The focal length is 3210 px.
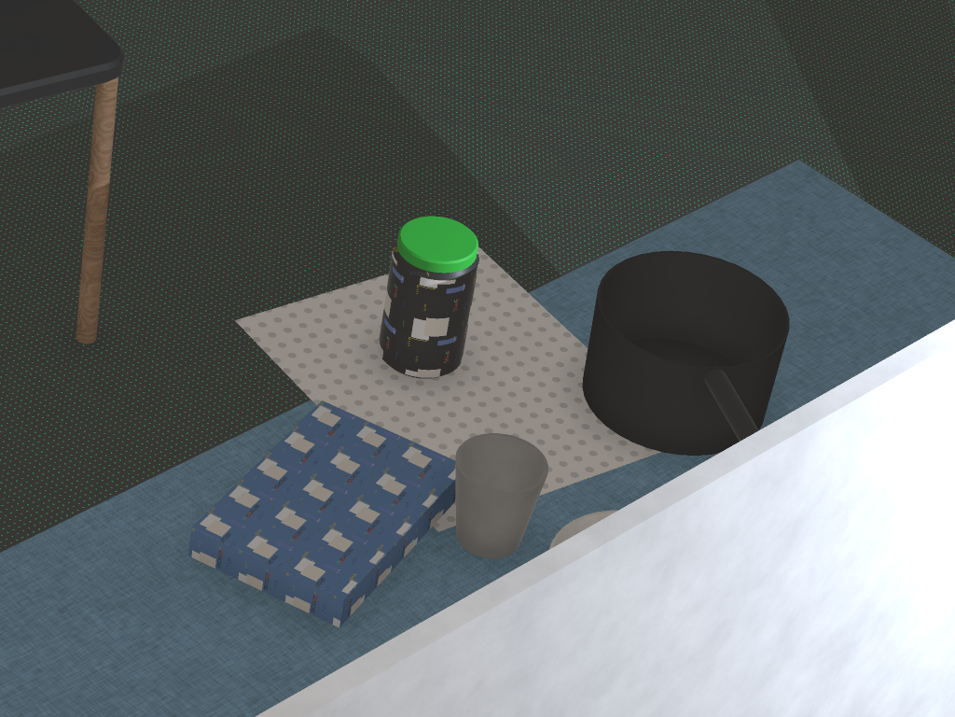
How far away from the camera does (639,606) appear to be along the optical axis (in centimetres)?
245.2

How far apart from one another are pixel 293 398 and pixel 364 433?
4.013 ft

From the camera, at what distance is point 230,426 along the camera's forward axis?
4323 millimetres

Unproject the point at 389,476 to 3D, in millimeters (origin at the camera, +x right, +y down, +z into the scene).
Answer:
(-86, 115, 3128)

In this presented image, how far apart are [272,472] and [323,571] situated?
147mm

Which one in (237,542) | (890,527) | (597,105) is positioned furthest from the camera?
(597,105)

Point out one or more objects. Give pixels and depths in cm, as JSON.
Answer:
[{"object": "pot", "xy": [685, 330], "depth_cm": 342.0}, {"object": "cup", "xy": [496, 492], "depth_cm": 304.1}]

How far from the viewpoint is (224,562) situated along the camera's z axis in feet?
9.941

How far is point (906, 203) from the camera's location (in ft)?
16.366

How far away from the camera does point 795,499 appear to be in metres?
2.556

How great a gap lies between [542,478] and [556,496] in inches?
5.29

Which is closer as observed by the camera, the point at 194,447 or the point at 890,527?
the point at 890,527

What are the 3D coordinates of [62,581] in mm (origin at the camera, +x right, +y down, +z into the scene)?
(-388, 208, 2998)

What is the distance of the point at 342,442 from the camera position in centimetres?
316.0

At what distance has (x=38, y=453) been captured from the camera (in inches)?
166.24

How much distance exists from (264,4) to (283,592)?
7.627 feet

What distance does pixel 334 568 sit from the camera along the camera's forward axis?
301.0 cm

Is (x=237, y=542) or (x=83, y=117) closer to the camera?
(x=237, y=542)
